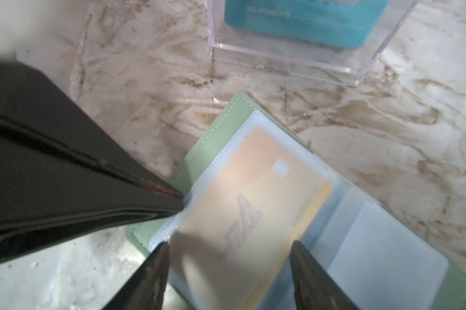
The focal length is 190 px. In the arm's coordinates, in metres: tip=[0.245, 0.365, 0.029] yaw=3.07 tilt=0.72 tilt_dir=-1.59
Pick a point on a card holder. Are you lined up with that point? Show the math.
Card holder: at (212, 143)
Going straight down, the gripper lands at: (227, 248)
Gap right in the picture ≈ -0.009 m
Gap up in the picture ≈ 0.053 m
Picture right, in the arm's axes = (cos(yaw), sin(yaw)) = (cos(3.07), sin(3.07)) = (-0.997, 0.072)
Picture up, in the arm's axes = (-sin(yaw), cos(yaw)) = (-0.072, -0.997)
Move = gap right × picture right + gap up × picture up = -0.009 × (-0.997, 0.072) + 0.053 × (-0.072, -0.997) = (0.005, -0.053) m
Target = tip + move = (0.245, 0.365) + (0.005, -0.053) = (0.250, 0.312) m
Distance to move = √(0.005² + (-0.053)²) = 0.053 m
Lined up (within 0.02 m)? 0.053 ≥ 0.02, so no
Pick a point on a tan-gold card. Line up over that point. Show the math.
Tan-gold card: at (255, 186)
Going straight down, the gripper lands at: (227, 248)
Gap right in the picture ≈ 0.016 m
Gap up in the picture ≈ 0.029 m
Picture right, in the arm's axes = (cos(yaw), sin(yaw)) = (cos(3.07), sin(3.07)) = (-0.997, 0.072)
Picture up, in the arm's axes = (-sin(yaw), cos(yaw)) = (-0.072, -0.997)
Move = gap right × picture right + gap up × picture up = 0.016 × (-0.997, 0.072) + 0.029 × (-0.072, -0.997) = (-0.018, -0.028) m
Target = tip + move = (0.245, 0.365) + (-0.018, -0.028) = (0.227, 0.337) m
Distance to move = √((-0.018)² + (-0.028)²) = 0.033 m
Lined up before moving (within 0.02 m)? 0.033 ≥ 0.02, so no
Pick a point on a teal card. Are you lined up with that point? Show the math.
Teal card: at (299, 27)
Going straight down, the gripper lands at: (227, 248)
Gap right in the picture ≈ 0.046 m
Gap up in the picture ≈ 0.122 m
Picture right, in the arm's axes = (cos(yaw), sin(yaw)) = (cos(3.07), sin(3.07)) = (-0.997, 0.072)
Picture up, in the arm's axes = (-sin(yaw), cos(yaw)) = (-0.072, -0.997)
Move = gap right × picture right + gap up × picture up = 0.046 × (-0.997, 0.072) + 0.122 × (-0.072, -0.997) = (-0.055, -0.118) m
Target = tip + move = (0.245, 0.365) + (-0.055, -0.118) = (0.190, 0.247) m
Distance to move = √((-0.055)² + (-0.118)²) = 0.130 m
Lined up (within 0.02 m)? 0.130 ≥ 0.02, so no
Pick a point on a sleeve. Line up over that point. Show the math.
Sleeve: at (385, 255)
Going straight down, the gripper lands at: (227, 248)
Gap right in the picture ≈ 0.080 m
Gap up in the picture ≈ -0.003 m
Picture right, in the arm's axes = (cos(yaw), sin(yaw)) = (cos(3.07), sin(3.07)) = (-0.997, 0.072)
Picture up, in the arm's axes = (-sin(yaw), cos(yaw)) = (-0.072, -0.997)
Move = gap right × picture right + gap up × picture up = 0.080 × (-0.997, 0.072) + (-0.003) × (-0.072, -0.997) = (-0.080, 0.009) m
Target = tip + move = (0.245, 0.365) + (-0.080, 0.009) = (0.165, 0.374) m
Distance to move = √((-0.080)² + 0.009²) = 0.081 m
Lined up before moving (within 0.02 m)? 0.081 ≥ 0.02, so no
